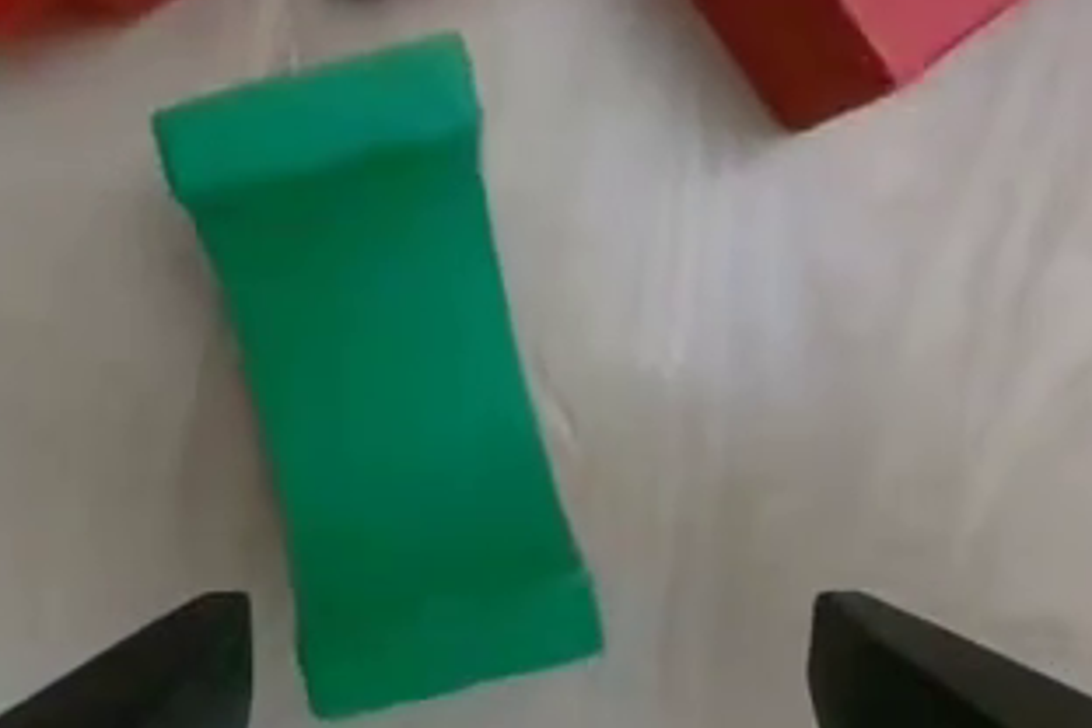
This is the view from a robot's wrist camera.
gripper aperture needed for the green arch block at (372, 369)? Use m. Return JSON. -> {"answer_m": 0.027}
